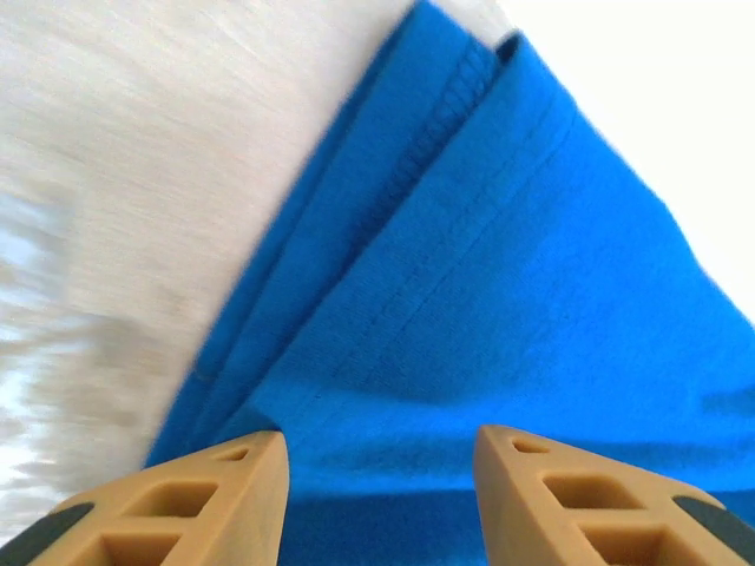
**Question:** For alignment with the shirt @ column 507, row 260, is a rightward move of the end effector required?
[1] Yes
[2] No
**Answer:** [1]

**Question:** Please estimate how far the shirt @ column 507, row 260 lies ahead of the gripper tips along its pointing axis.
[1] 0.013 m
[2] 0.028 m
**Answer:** [2]

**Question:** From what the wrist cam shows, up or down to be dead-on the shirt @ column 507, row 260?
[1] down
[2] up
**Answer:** [2]

